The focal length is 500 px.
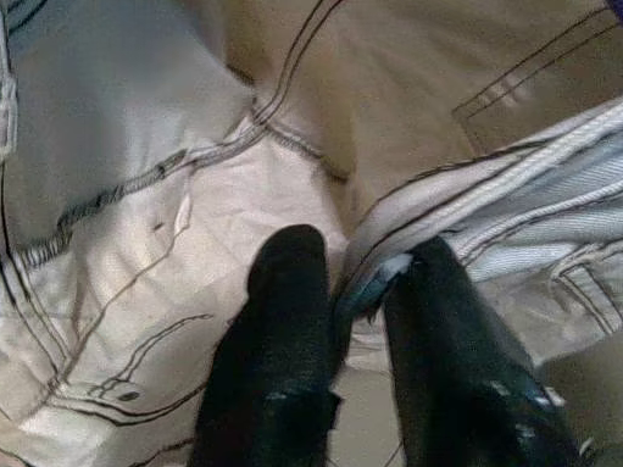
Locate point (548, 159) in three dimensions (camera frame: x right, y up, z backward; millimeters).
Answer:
(36, 11, -73)

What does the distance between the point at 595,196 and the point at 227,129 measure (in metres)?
0.273

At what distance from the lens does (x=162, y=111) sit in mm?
285

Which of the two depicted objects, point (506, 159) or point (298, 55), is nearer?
point (506, 159)

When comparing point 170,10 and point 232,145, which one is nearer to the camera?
point 170,10

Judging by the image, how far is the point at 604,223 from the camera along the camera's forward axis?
10.3cm

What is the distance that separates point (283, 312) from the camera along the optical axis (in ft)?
0.226

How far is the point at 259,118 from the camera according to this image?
13.30 inches

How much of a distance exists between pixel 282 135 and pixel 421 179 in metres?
0.273

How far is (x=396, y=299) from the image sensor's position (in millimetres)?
78

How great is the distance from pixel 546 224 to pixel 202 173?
0.881 feet

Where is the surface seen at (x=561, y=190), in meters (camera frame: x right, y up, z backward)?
(0.044, 0.007, -0.085)

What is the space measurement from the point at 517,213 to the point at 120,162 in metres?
0.237

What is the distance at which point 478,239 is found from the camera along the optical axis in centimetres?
8.9

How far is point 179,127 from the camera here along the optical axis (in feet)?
0.989

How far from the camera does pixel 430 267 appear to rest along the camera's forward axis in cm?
7.5

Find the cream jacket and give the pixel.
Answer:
[139,165]
